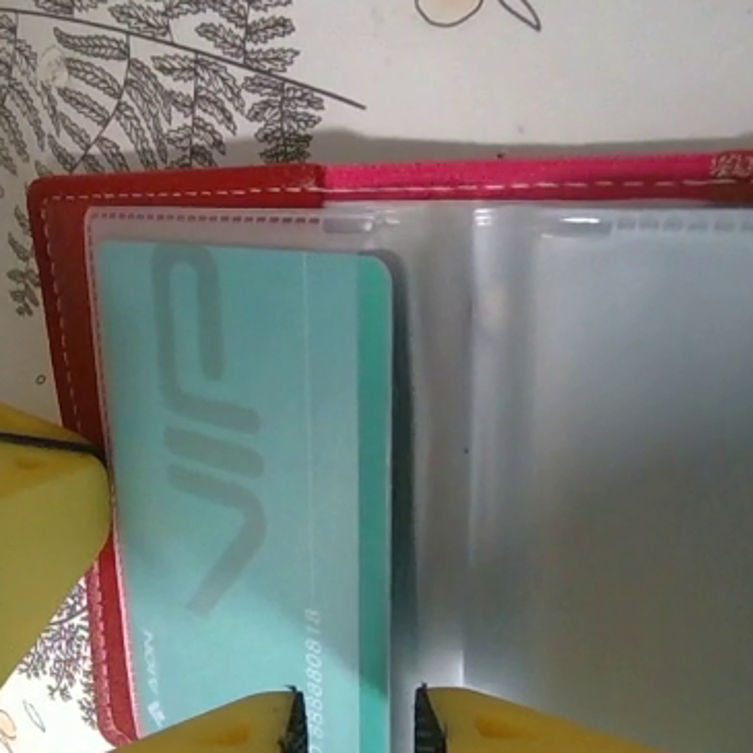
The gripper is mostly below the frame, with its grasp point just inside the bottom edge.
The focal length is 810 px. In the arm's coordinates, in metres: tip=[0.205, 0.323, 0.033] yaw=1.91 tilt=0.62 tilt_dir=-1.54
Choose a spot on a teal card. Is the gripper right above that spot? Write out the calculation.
Teal card: pixel (254, 545)
Going straight down, the gripper lands at: (414, 676)
Error right in the image ≈ -0.025 m
Error up in the image ≈ 0.013 m
Image right, in the arm's axes = (cos(yaw), sin(yaw)) = (cos(1.91), sin(1.91)) = (-0.333, 0.943)
Image up, in the arm's axes = (-sin(yaw), cos(yaw)) = (-0.943, -0.333)
Move = error right × image right + error up × image up = -0.025 × (-0.333, 0.943) + 0.013 × (-0.943, -0.333) = (-0.004, -0.028) m
Target = tip + move = (0.205, 0.323) + (-0.004, -0.028) = (0.201, 0.295) m
Distance to move = √((-0.004)² + (-0.028)²) = 0.028 m
Lined up (within 0.02 m)? 0.028 ≥ 0.02, so no
